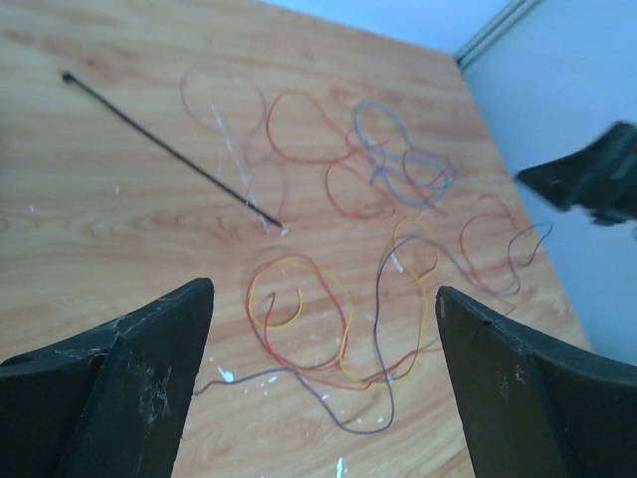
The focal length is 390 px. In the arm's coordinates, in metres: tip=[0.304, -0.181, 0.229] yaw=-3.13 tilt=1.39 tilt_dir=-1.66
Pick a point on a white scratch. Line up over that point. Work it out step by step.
White scratch: at (226, 373)
Where the gripper would land: (194, 373)
Offset right in the image ≈ 0.027 m
Offset up in the image ≈ 0.003 m
Image right, in the arm's axes = (cos(yaw), sin(yaw)) = (cos(-3.13), sin(-3.13)) = (-1.000, -0.012)
Image up, in the arm's axes = (-sin(yaw), cos(yaw)) = (0.012, -1.000)
Move = offset right × image right + offset up × image up = 0.027 × (-1.000, -0.012) + 0.003 × (0.012, -1.000) = (-0.027, -0.003) m
New position = tip + move = (0.304, -0.181) + (-0.027, -0.003) = (0.277, -0.184) m
Distance to move = √((-0.027)² + (-0.003)²) = 0.027 m
Already lined up (within 0.02 m)? 0.027 ≥ 0.02, so no
